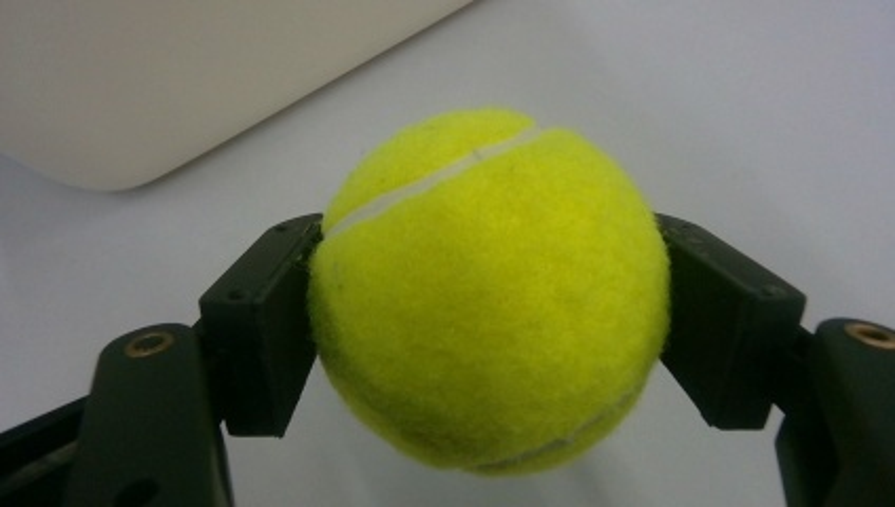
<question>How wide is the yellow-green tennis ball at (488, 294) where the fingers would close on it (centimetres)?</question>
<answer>6.3 centimetres</answer>
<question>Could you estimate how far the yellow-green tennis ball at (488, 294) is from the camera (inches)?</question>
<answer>2.7 inches</answer>
